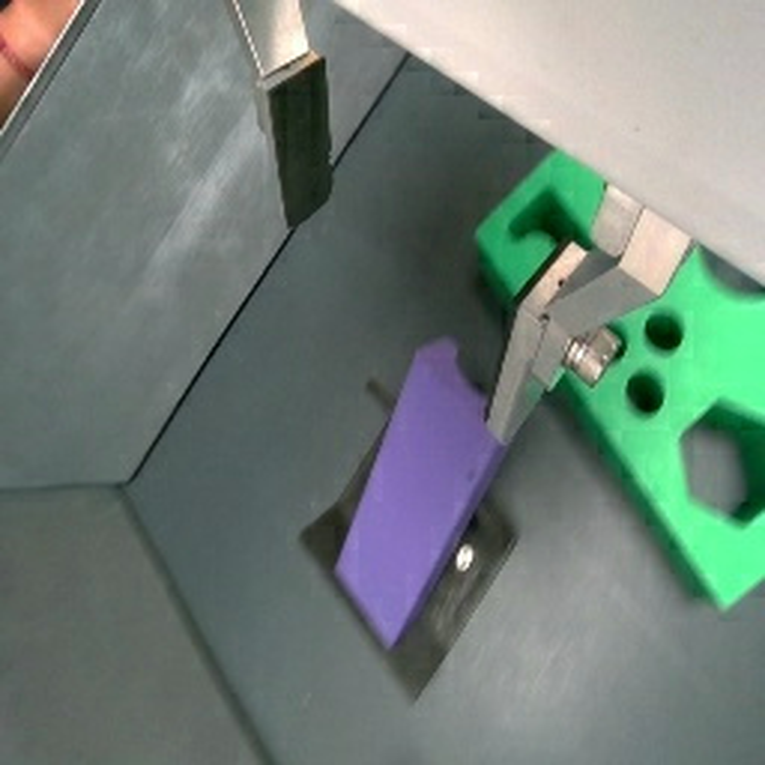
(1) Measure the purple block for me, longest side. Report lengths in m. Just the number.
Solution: 0.155
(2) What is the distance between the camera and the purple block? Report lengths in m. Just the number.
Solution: 0.258
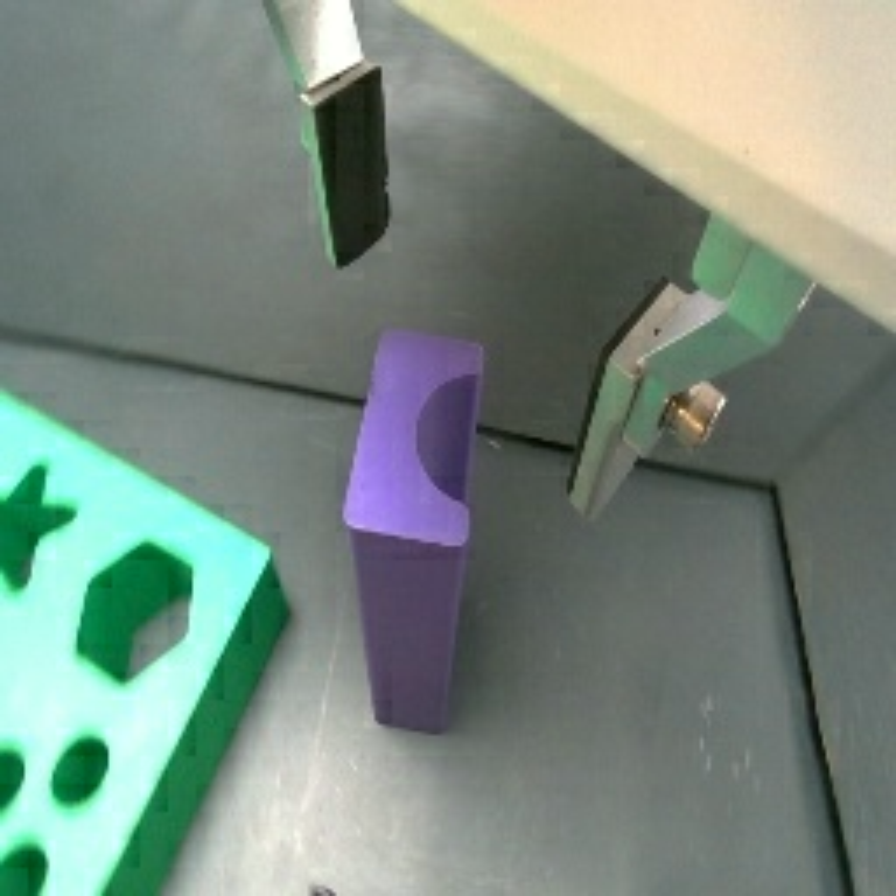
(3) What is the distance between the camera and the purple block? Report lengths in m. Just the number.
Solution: 0.154
